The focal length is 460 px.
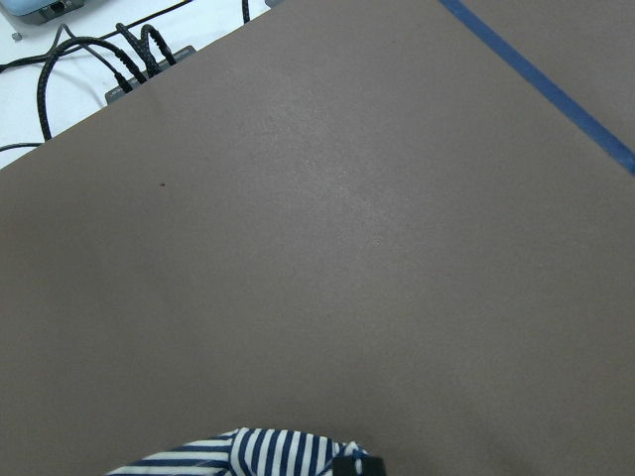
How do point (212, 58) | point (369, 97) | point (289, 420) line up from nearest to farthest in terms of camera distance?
1. point (289, 420)
2. point (369, 97)
3. point (212, 58)

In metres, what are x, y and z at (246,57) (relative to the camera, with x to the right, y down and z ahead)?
(-0.047, -0.118, 0.302)

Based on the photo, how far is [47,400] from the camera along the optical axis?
0.230 metres

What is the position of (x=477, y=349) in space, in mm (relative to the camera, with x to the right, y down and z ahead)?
(74, 53, 214)

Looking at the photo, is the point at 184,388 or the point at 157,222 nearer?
the point at 184,388

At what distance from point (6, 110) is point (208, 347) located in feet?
1.271

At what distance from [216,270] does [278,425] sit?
0.281 ft

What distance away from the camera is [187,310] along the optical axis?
23.9 centimetres

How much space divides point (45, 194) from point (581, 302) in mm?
304

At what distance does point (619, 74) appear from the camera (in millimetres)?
260

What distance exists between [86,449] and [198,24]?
15.26 inches

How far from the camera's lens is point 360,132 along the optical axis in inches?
10.56

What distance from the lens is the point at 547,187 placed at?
240mm

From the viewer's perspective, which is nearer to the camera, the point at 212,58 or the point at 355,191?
the point at 355,191

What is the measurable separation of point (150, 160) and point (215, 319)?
112 millimetres

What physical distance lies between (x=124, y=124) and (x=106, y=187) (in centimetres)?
4.6

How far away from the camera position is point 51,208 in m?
0.276

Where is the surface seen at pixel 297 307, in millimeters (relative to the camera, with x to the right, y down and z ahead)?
(-11, 36, 232)

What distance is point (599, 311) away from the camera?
213mm

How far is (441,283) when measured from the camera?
228 millimetres

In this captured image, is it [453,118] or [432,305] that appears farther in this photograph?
[453,118]

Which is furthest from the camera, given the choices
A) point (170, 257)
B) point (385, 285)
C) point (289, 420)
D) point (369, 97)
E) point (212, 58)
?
point (212, 58)

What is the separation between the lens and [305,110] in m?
0.279
